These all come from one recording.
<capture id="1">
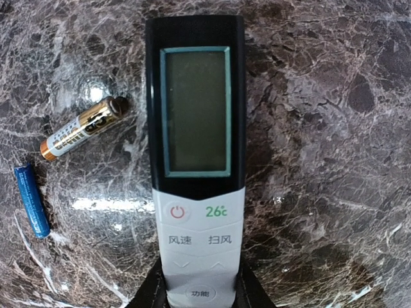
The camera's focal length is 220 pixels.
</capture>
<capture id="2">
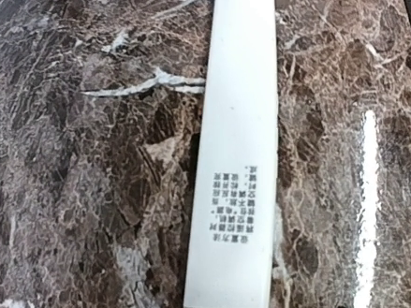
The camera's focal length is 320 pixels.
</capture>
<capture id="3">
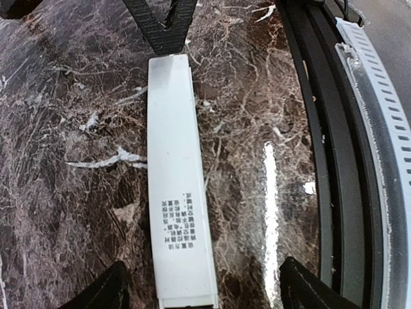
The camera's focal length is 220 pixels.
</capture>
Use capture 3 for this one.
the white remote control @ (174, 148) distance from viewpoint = 0.119 m
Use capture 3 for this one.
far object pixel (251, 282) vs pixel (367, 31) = Pixel (367, 31)
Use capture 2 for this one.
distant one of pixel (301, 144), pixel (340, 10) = Pixel (340, 10)
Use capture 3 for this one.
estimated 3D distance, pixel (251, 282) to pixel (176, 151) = 0.088 m
